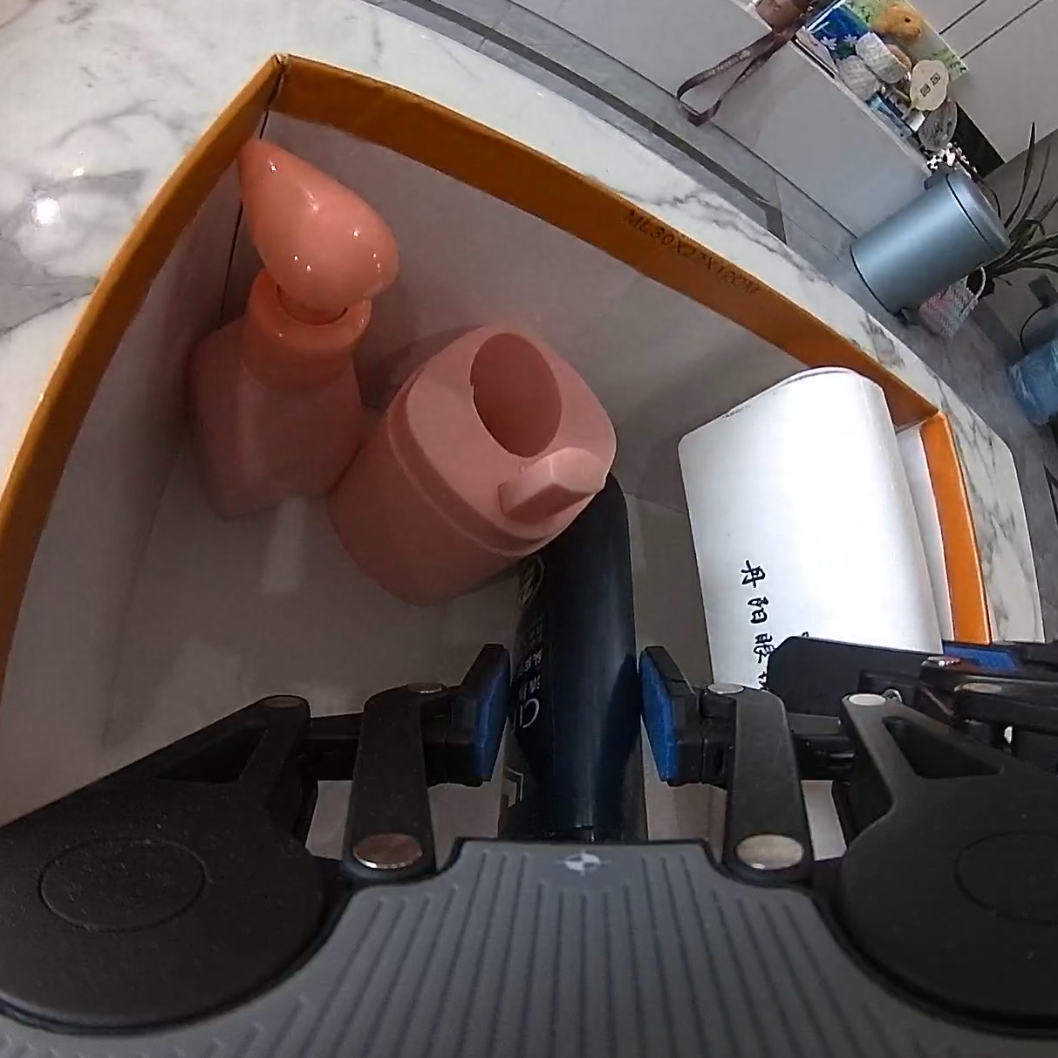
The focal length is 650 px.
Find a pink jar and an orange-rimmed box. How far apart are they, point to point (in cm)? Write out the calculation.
Pink jar: at (483, 466), depth ~ 13.8 cm
Orange-rimmed box: at (490, 142), depth ~ 11.0 cm
Gap in the image plane ~ 6.1 cm
Depth gap = 13.8 - 11.0 = 2.8 cm
Total distance = sqrt(gap in the image plane**2 + depth gap**2) = sqrt(6.1**2 + 2.8**2) = 6.7 cm
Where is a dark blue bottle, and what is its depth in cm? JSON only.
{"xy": [583, 638], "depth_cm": 13.5}
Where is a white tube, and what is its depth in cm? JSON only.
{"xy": [804, 525], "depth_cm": 15.5}
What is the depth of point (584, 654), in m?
0.133
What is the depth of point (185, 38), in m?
0.211
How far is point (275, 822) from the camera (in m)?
0.065
